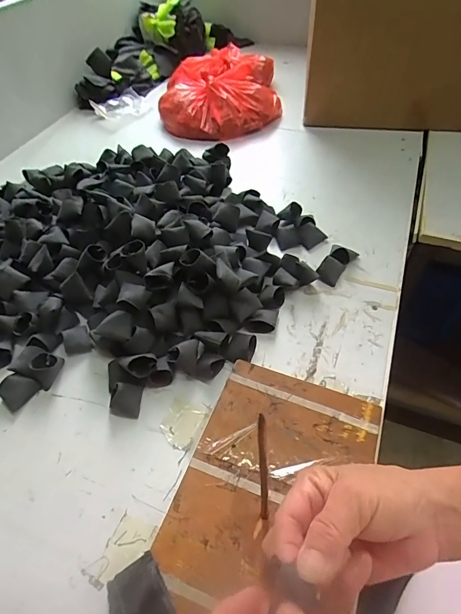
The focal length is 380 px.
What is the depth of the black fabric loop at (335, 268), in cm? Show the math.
Opposite edges: (347, 248), (323, 283)
Real size ≈ 6.5 cm
Apparent size = √((347 − 323)² + (283 − 248)²) = 42 px
Distance from the camera = focal length × real size / apparent size = 380 × 6.5 / 42 = 58.8 cm
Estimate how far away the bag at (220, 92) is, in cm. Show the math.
Opposite edges: (158, 102), (281, 102)
Real size ≈ 30.5 cm
Apparent size = 281 − 158 = 123 px
Distance from the camera = focal length × real size / apparent size = 380 × 30.5 / 123 = 94.2 cm
